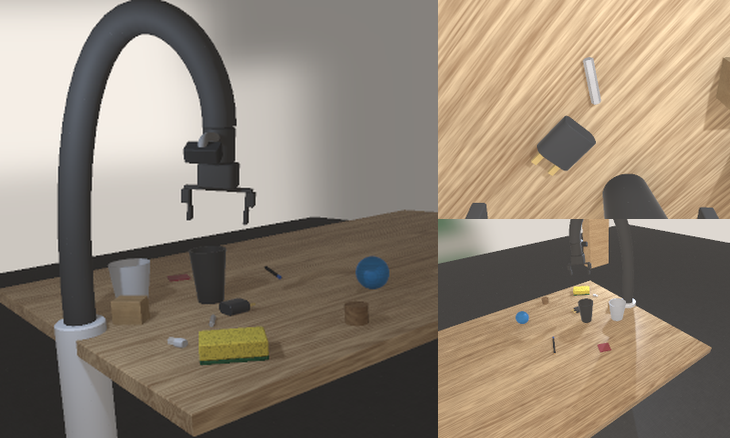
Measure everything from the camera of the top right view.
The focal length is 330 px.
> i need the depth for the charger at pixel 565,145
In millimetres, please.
321mm
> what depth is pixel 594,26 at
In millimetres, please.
293mm
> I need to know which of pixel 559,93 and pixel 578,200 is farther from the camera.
pixel 578,200
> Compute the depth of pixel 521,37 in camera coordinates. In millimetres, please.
290mm
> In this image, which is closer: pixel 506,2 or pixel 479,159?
pixel 506,2
